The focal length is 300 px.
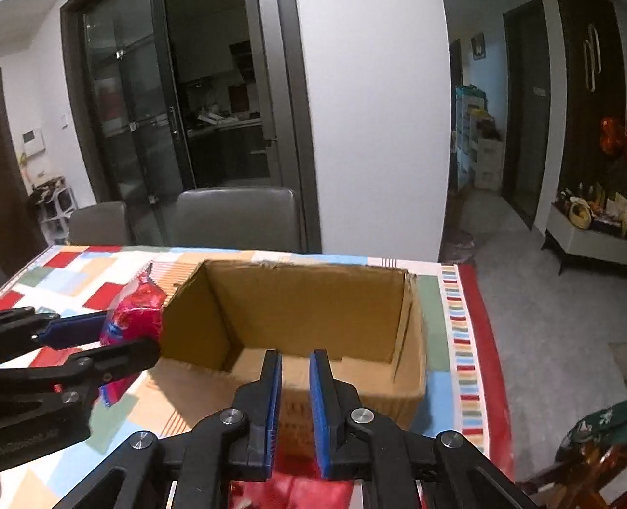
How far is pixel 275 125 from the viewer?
4.888 ft

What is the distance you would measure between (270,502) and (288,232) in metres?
0.545

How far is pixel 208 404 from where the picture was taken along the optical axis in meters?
0.224

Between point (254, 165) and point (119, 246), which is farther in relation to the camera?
point (254, 165)

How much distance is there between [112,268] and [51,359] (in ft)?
1.045

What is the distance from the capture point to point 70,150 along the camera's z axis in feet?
4.901

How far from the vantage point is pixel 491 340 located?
0.375 m

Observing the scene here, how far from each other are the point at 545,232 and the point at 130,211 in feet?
10.412

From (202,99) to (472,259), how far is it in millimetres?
3718

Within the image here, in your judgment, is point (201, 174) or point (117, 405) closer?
point (117, 405)

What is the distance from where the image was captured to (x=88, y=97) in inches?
53.56

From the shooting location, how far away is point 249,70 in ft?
10.373

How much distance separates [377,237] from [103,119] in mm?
1887

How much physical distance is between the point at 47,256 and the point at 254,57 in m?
1.356

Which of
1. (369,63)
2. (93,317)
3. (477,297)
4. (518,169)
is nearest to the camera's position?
(93,317)

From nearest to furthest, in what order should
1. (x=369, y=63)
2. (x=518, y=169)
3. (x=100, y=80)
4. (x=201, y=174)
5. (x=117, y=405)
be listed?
1. (x=117, y=405)
2. (x=369, y=63)
3. (x=100, y=80)
4. (x=518, y=169)
5. (x=201, y=174)

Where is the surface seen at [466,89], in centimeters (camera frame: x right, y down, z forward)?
(199.0, -215.8, 304.1)

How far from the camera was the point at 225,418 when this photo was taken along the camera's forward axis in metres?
0.073

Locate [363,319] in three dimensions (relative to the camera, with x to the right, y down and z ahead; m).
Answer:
(0.058, 0.073, 0.329)

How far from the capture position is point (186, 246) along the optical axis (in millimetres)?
755

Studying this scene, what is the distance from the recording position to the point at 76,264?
70.3cm

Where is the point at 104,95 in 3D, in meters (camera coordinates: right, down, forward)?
(-1.320, -1.079, 1.370)

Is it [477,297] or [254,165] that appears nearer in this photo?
[477,297]
